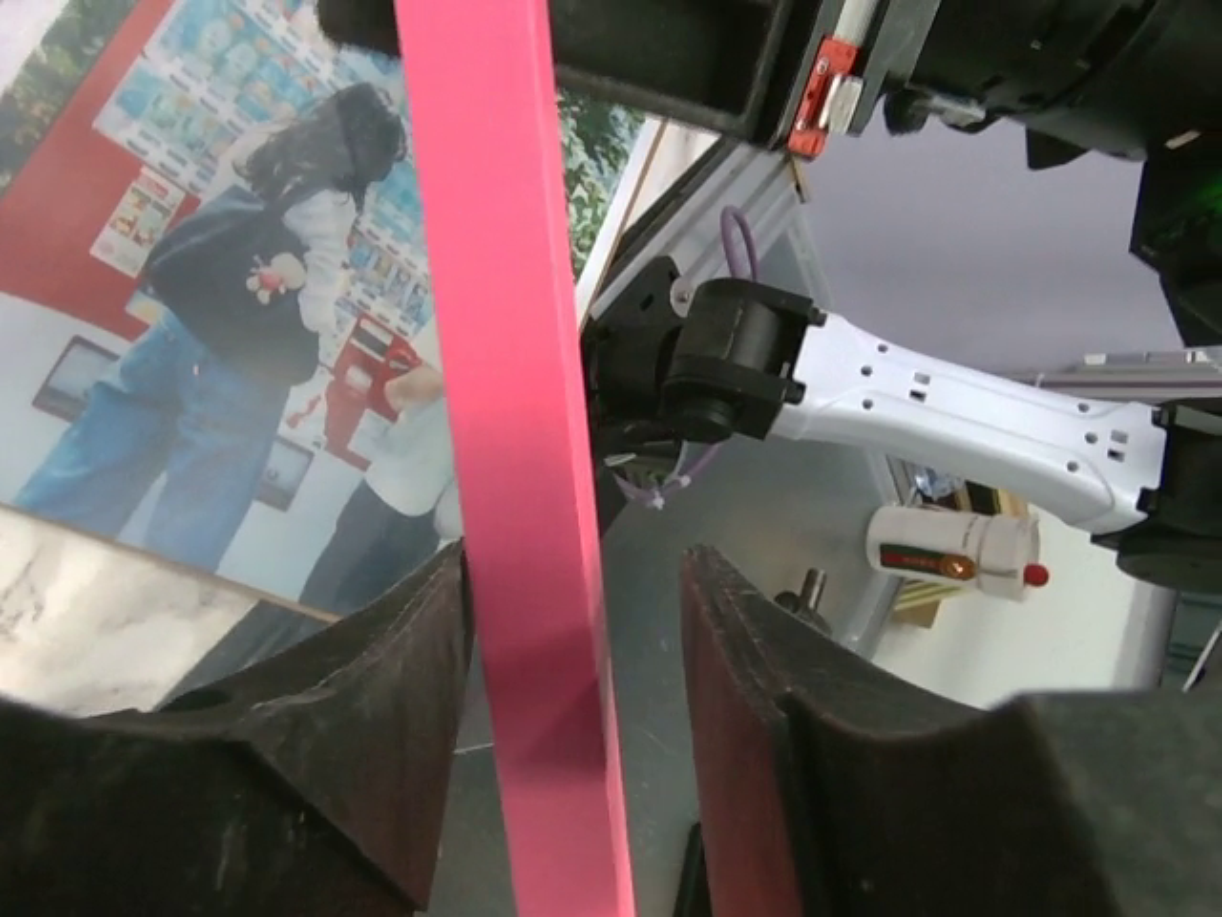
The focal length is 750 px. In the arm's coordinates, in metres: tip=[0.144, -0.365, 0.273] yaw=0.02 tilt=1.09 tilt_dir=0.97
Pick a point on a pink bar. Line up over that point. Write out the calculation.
Pink bar: at (482, 85)
Where the gripper would land: (164, 487)
Gap right in the picture ≈ -0.033 m (measured parallel to the ground, though from here the point appears right of the landing spot)
Gap up in the picture ≈ 0.079 m
Picture right, in the arm's axes = (cos(yaw), sin(yaw)) = (cos(0.02), sin(0.02)) = (1.000, 0.020)
Picture up, in the arm's axes = (-sin(yaw), cos(yaw)) = (-0.020, 1.000)
Move = gap right × picture right + gap up × picture up = -0.033 × (1.000, 0.020) + 0.079 × (-0.020, 1.000) = (-0.035, 0.078) m
Goal = tip + move = (0.144, -0.365) + (-0.035, 0.078) = (0.109, -0.287) m
Distance to move = √((-0.035)² + 0.078²) = 0.085 m
Lined up before moving (within 0.02 m)? 0.085 ≥ 0.02, so no
